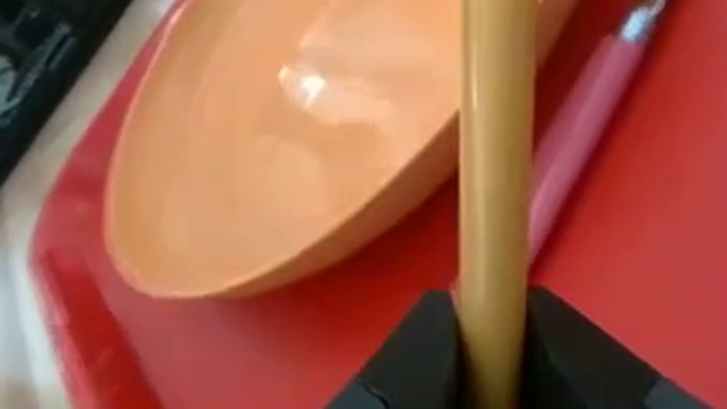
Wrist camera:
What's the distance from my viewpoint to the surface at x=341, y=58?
290 millimetres
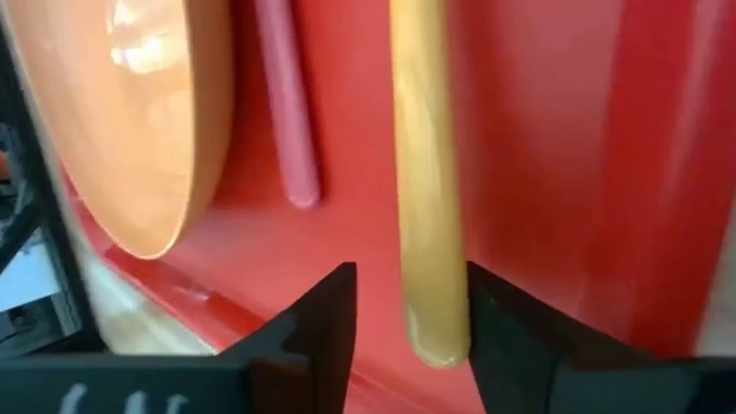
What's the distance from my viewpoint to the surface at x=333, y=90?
131 millimetres
